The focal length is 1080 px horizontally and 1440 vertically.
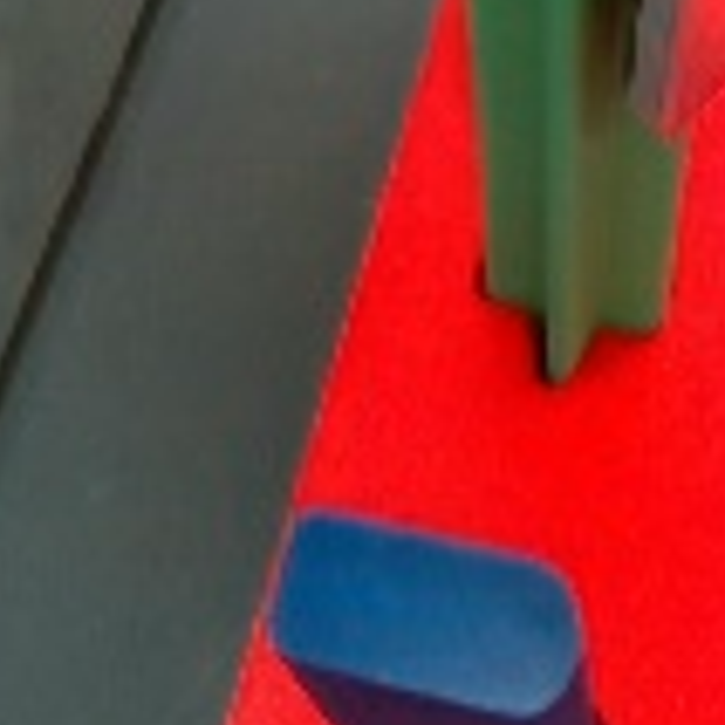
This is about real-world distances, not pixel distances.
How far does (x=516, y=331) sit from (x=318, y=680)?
8.0cm

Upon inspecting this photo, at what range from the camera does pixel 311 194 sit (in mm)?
292

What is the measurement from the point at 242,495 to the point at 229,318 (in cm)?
3.7

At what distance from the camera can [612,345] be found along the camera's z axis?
202mm

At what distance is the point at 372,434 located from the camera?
0.206 m

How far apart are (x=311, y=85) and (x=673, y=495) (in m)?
0.156

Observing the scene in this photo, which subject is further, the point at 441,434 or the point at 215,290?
the point at 215,290

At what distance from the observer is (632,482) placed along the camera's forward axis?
192mm

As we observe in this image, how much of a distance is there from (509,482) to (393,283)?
4.0 centimetres

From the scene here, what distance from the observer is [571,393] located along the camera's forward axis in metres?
0.200

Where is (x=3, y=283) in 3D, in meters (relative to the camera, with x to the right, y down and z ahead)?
(-0.091, -0.016, 0.289)

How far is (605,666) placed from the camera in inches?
7.17

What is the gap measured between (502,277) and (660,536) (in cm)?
4.5

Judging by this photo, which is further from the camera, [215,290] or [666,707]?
[215,290]

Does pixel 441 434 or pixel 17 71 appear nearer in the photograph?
pixel 441 434

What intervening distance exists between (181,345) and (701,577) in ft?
0.484

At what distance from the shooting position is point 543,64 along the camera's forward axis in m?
0.151

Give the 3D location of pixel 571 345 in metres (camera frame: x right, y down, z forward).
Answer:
(0.038, -0.002, 0.193)

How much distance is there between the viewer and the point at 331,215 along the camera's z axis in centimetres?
28.8

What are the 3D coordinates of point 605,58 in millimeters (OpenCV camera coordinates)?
(35, -33, 149)

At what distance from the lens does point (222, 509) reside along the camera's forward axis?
0.265 meters

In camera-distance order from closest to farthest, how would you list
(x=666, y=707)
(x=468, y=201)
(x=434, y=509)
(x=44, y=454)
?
(x=666, y=707) → (x=434, y=509) → (x=468, y=201) → (x=44, y=454)

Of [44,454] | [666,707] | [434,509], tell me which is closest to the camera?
[666,707]
